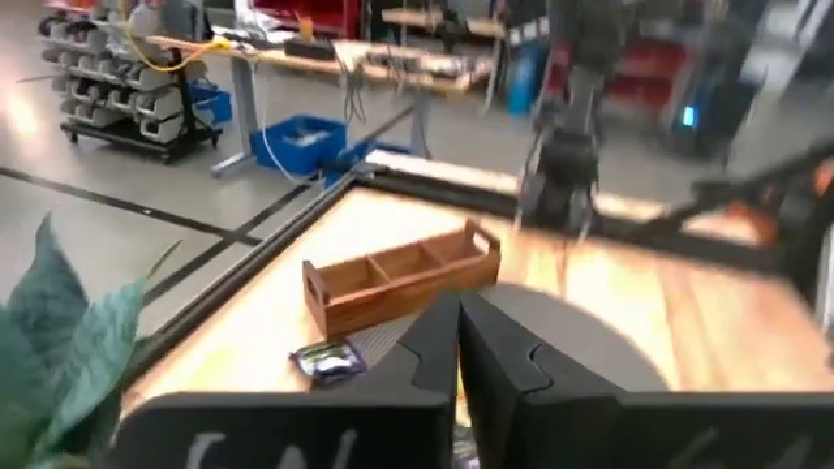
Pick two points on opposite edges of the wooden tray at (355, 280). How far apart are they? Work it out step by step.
True size ~ 8.9 cm
Opposite edges: (396, 247), (412, 312)
Size in pixels = sqrt((412 - 396)**2 + (312 - 247)**2) = 67 px
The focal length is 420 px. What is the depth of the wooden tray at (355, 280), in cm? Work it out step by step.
Distance from the camera = focal length * true size / size in pixels = 420 * 8.9 / 67 = 55.8 cm
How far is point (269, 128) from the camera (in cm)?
294.0
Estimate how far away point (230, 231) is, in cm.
216.5
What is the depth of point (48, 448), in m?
0.20
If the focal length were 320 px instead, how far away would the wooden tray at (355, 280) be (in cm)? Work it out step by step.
Distance from the camera = focal length * true size / size in pixels = 320 * 8.9 / 67 = 42.5 cm
